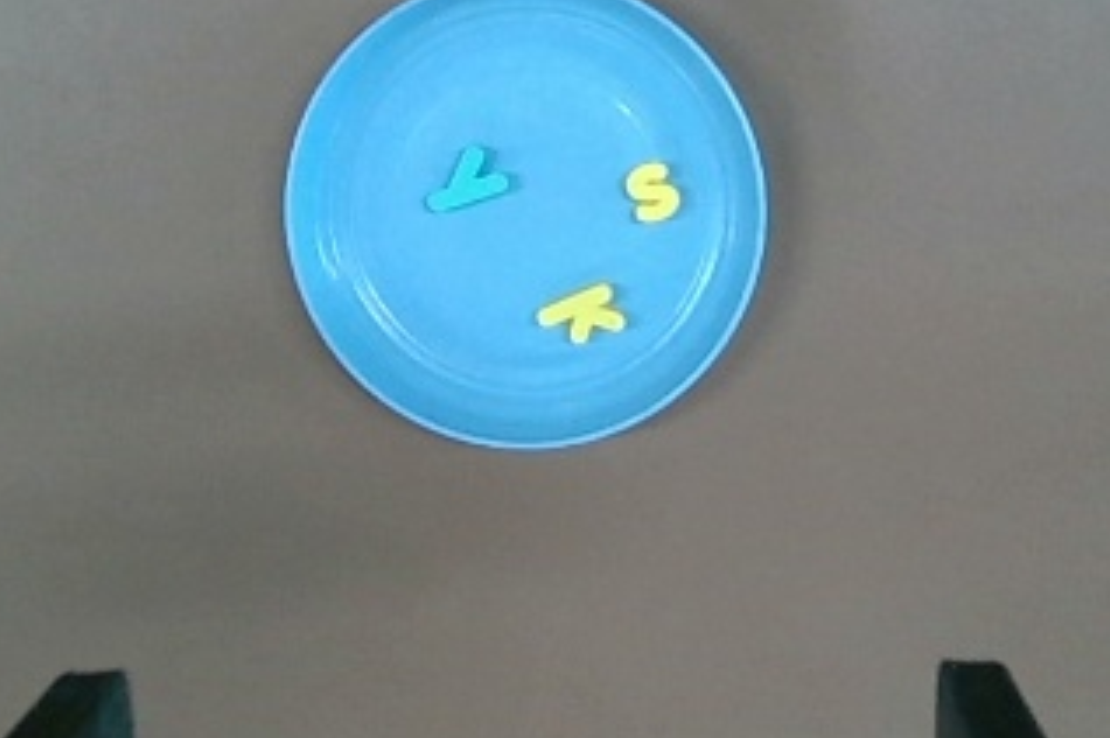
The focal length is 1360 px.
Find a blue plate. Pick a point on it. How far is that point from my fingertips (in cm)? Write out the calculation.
Where the fingertips would meet: at (542, 692), depth ≈ 16.4 cm
Blue plate: at (526, 166), depth ≈ 57.5 cm
Ahead = object depth − fingertip depth = 57.5 − 16.4 = 41.1 cm
Right of the fingertips ≈ -3.2 cm
Down from the fingertips ≈ -6.8 cm
Distance = √(ahead² + right² + down²) = √(41.1² + (-3.2)² + (-6.8)²) = 41.8 cm
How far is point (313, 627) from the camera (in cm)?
60.0
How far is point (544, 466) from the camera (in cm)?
59.1
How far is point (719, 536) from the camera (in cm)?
59.2
